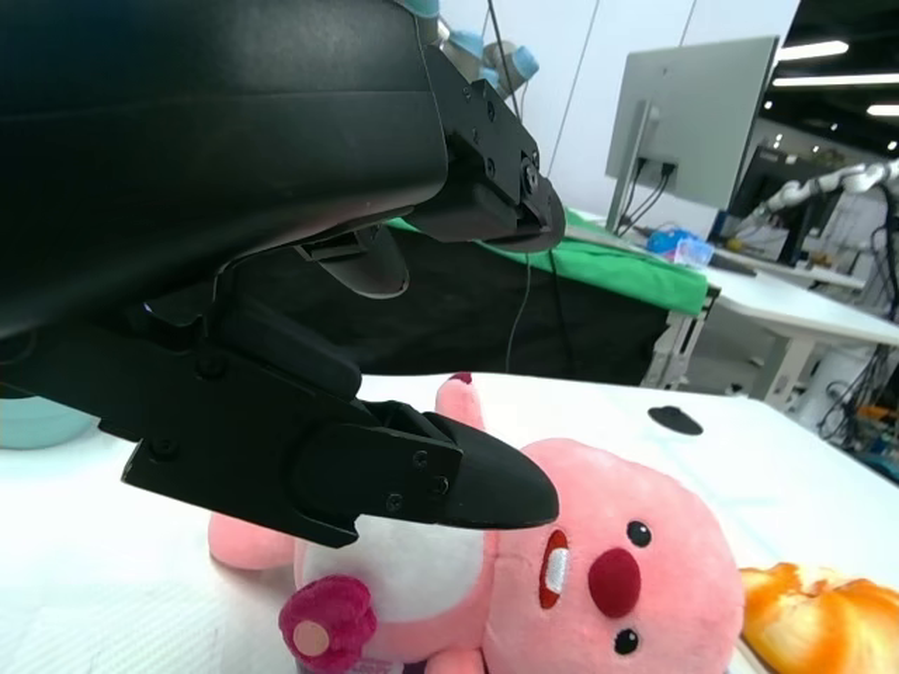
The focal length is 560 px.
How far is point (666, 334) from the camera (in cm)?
98.5
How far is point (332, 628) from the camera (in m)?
0.192
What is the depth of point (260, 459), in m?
0.091
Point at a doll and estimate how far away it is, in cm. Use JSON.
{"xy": [618, 576], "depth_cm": 20.0}
